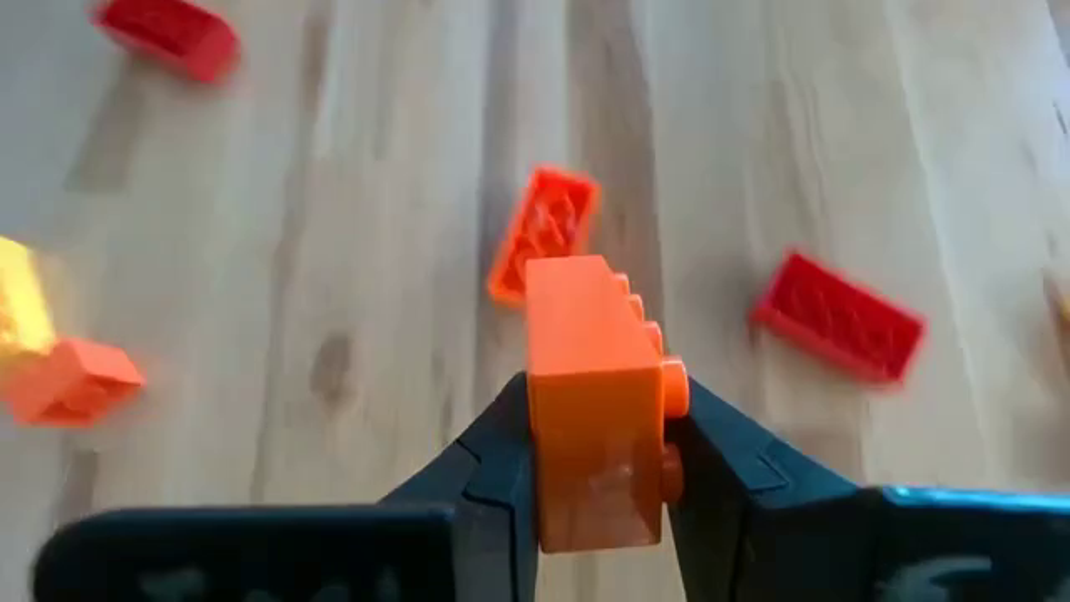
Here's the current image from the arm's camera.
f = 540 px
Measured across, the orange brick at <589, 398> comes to 2.0 cm.
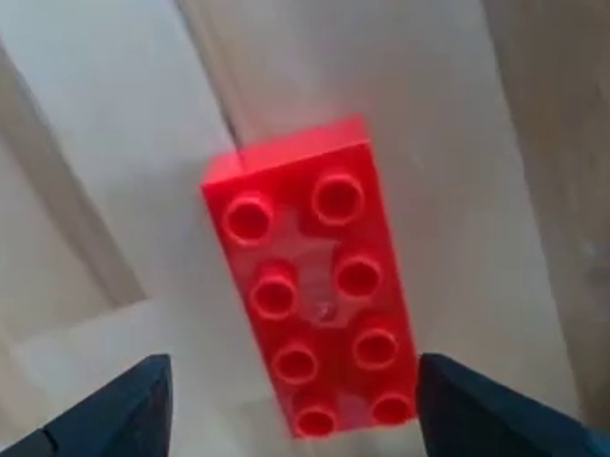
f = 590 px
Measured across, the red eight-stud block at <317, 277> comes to 3.0 cm.
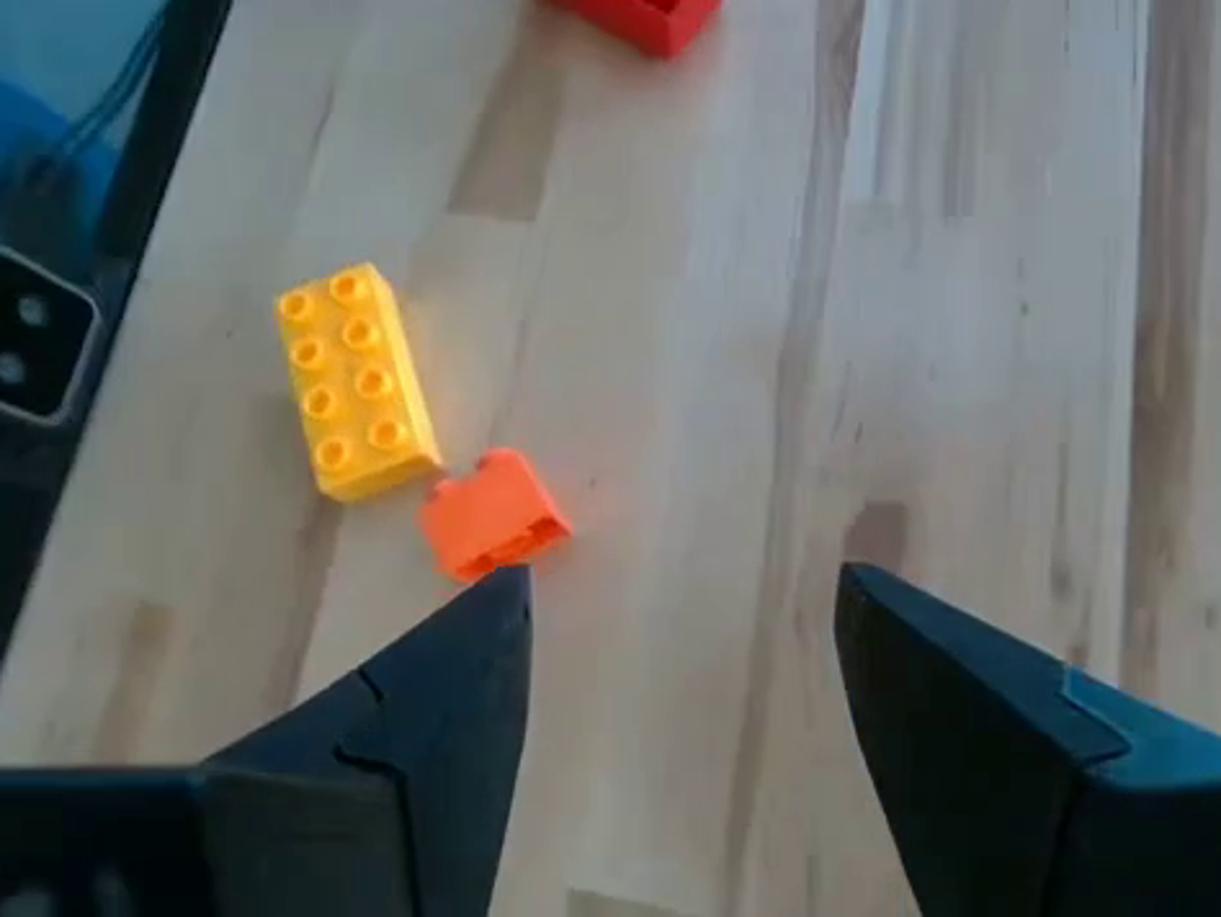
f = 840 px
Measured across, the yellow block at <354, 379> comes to 3.4 cm.
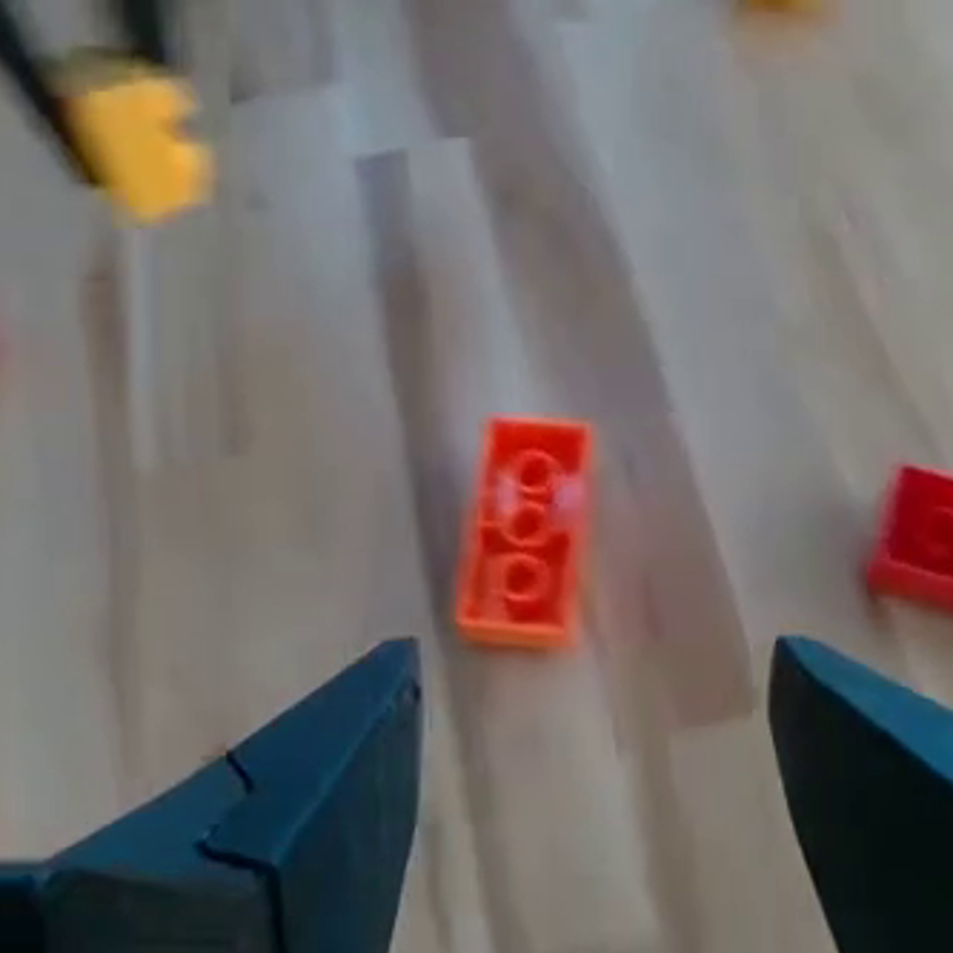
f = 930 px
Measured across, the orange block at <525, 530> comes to 3.3 cm.
